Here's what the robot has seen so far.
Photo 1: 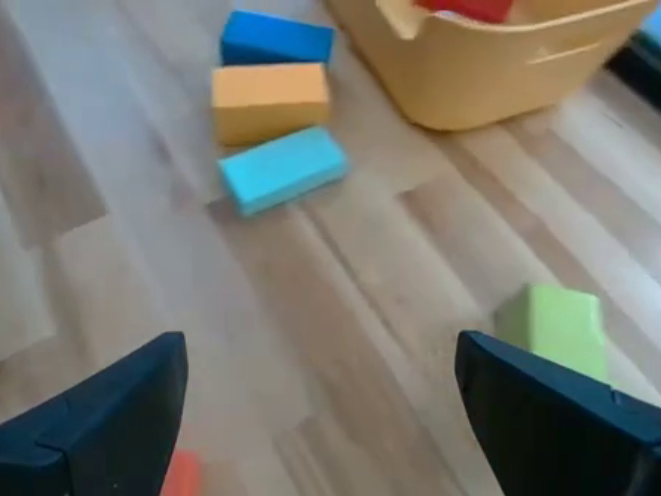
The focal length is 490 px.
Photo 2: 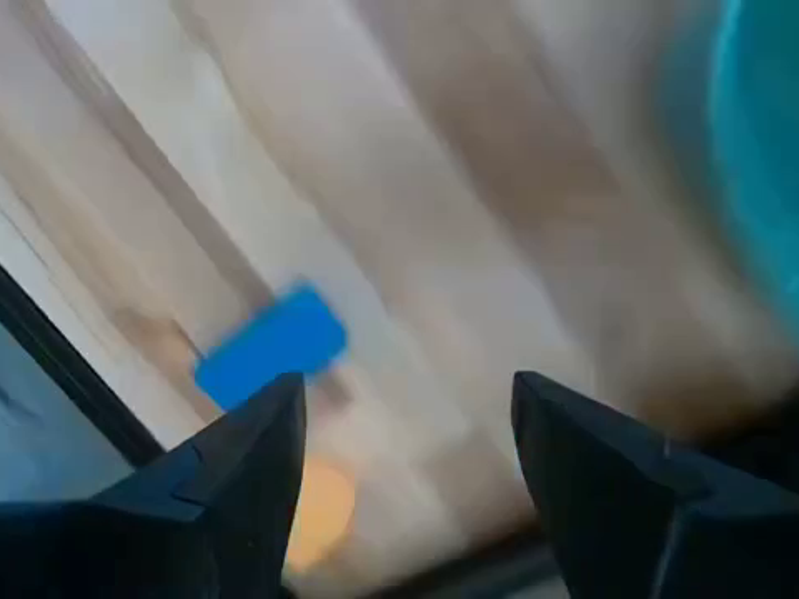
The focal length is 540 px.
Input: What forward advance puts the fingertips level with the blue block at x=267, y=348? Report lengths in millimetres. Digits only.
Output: 98
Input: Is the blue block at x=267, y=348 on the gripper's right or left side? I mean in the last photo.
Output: left
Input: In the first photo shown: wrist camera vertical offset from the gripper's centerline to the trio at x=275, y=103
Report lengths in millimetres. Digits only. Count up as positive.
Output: +48
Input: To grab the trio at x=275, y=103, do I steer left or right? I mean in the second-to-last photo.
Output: left
